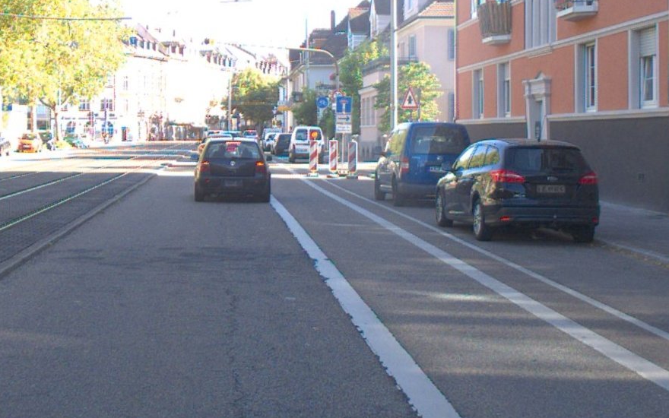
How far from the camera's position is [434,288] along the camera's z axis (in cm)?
1275

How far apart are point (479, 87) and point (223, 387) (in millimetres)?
33611

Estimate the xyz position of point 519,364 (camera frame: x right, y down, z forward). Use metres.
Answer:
(1.26, 1.01, 8.61)

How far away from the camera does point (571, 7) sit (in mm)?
29266

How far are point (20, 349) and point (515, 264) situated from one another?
804 cm

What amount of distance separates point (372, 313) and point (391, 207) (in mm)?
16189

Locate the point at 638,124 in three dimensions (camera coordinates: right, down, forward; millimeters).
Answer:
(5991, -1612, 24777)

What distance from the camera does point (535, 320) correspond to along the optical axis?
10.8 m

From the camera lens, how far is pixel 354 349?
892cm

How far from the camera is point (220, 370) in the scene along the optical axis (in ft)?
26.2

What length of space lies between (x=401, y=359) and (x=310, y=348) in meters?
0.74

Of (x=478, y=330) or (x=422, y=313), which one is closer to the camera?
(x=478, y=330)

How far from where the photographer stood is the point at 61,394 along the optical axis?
7.17 meters

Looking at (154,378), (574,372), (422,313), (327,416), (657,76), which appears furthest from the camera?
(657,76)

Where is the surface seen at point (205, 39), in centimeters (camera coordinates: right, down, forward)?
(-634, -796, 5989)

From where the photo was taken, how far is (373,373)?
8124mm

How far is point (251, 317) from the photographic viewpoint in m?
10.4

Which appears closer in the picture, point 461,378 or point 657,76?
point 461,378

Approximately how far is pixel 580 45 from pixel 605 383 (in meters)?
21.6

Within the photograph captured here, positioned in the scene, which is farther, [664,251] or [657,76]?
[657,76]

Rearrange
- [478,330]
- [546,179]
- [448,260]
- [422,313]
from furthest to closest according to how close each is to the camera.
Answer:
[546,179] > [448,260] > [422,313] > [478,330]

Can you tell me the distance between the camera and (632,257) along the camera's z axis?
54.9ft

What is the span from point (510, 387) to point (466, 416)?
0.90m
